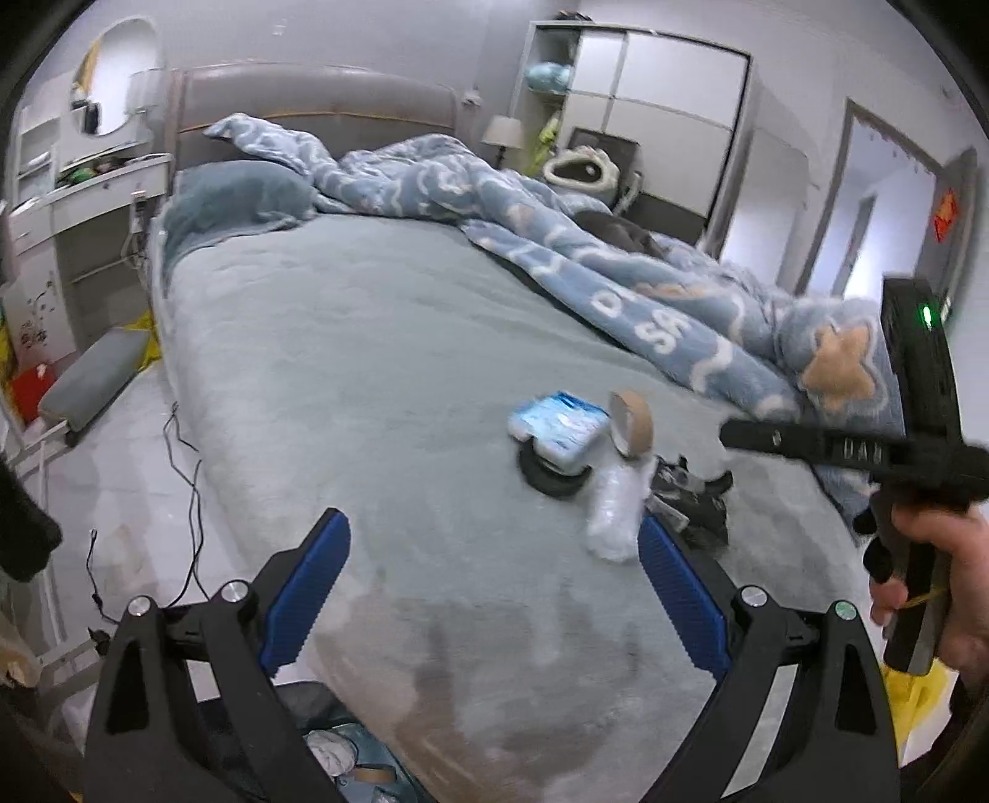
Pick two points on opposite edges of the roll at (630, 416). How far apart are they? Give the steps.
True span ≈ 5.2 cm
Edges: (628, 391), (634, 458)
Span in pixels = √((634 − 628)² + (458 − 391)²) = 67 px
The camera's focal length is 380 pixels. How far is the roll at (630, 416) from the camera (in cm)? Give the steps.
Depth = focal length × true span ÷ span in pixels = 380 × 5.2 ÷ 67 = 29.5 cm
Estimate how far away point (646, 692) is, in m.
0.143
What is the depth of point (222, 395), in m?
0.293
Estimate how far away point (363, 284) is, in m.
0.474
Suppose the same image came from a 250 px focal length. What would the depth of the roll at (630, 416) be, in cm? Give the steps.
Depth = focal length × true span ÷ span in pixels = 250 × 5.2 ÷ 67 = 19.4 cm
